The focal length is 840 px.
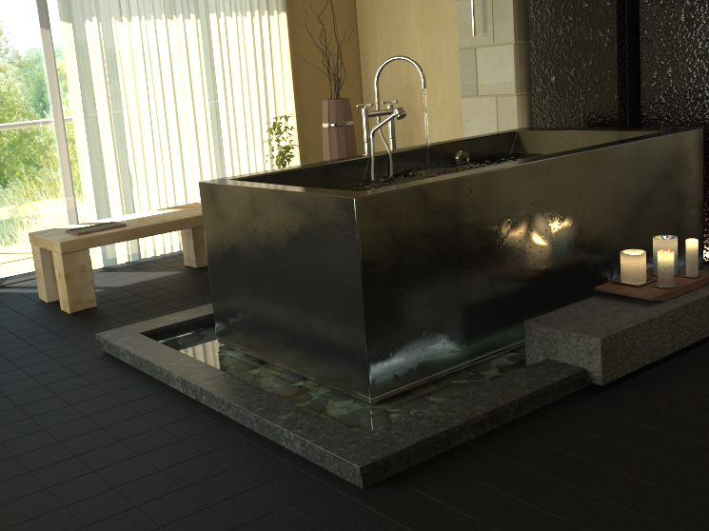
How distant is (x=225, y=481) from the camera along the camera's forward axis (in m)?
2.52

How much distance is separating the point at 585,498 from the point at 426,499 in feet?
1.37

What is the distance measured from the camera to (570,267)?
3.56 meters

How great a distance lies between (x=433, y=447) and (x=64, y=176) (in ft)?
12.5

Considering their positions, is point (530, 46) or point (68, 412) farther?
point (530, 46)

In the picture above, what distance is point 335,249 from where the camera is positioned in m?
2.92

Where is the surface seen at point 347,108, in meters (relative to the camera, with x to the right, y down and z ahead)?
(-0.05, -1.08, 5.75)

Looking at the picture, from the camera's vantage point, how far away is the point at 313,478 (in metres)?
2.50

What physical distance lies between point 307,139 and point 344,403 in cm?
384

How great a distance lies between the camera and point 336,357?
3053 millimetres

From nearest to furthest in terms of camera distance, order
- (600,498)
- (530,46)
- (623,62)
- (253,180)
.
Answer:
(600,498)
(253,180)
(623,62)
(530,46)

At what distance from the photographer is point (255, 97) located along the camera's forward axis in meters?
6.15

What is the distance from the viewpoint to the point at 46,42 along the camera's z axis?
17.4ft

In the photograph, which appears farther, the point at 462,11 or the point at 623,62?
the point at 462,11

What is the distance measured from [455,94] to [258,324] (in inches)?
125

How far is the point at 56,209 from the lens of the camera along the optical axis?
5513 millimetres

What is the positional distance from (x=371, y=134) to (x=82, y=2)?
2.39 metres

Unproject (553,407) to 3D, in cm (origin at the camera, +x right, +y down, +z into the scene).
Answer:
(66, 47, 288)

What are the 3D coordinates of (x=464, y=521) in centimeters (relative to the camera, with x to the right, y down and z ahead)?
(28, 66, 221)

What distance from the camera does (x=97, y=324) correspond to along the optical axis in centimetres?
427

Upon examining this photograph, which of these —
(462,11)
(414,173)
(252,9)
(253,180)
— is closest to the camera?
(253,180)

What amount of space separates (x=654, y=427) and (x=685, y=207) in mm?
1698

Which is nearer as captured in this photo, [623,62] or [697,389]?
[697,389]
